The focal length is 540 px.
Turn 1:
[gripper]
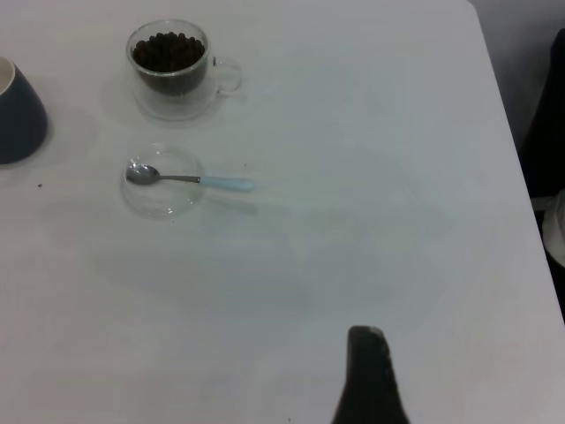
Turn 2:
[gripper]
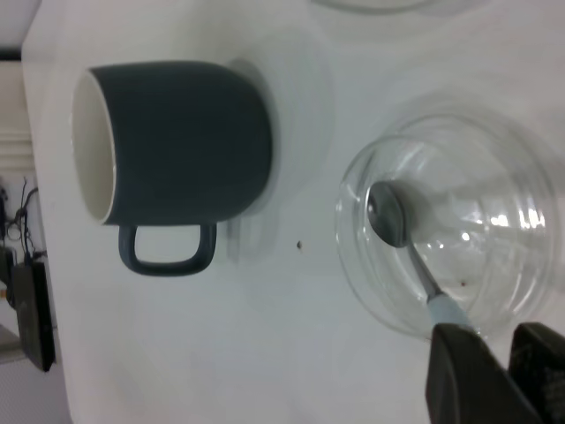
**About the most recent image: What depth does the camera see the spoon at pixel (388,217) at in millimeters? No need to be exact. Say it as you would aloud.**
two hundred twelve millimetres

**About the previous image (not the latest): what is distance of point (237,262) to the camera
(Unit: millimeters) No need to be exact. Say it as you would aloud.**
five hundred nineteen millimetres

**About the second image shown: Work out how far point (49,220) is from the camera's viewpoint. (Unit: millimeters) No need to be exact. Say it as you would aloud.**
seven hundred eighty-one millimetres

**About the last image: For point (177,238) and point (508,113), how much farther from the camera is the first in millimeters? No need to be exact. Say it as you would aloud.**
two hundred thirty-seven millimetres

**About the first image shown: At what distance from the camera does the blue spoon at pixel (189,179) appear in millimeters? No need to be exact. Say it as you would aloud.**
five hundred sixty-eight millimetres

